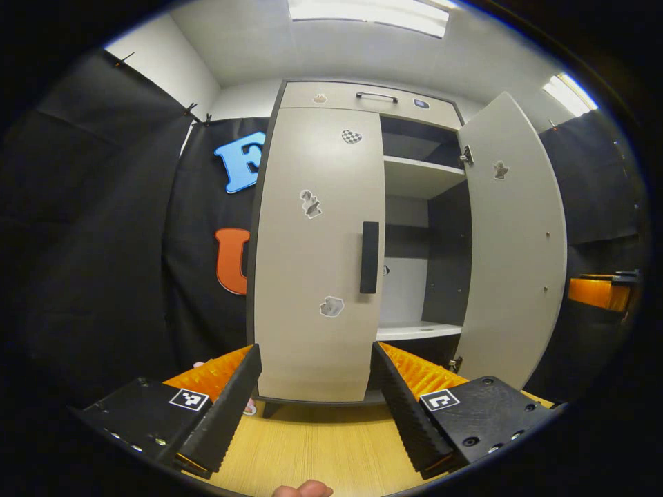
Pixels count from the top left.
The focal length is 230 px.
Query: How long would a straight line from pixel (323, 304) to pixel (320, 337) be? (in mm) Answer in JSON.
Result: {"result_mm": 80}
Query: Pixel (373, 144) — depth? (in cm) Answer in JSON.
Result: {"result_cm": 43.5}
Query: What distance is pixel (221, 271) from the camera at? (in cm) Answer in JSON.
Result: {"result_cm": 80.8}
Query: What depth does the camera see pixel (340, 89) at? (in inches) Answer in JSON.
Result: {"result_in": 17.7}
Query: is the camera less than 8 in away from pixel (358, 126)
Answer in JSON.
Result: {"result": false}
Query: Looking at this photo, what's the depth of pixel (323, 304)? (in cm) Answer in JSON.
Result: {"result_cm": 40.8}
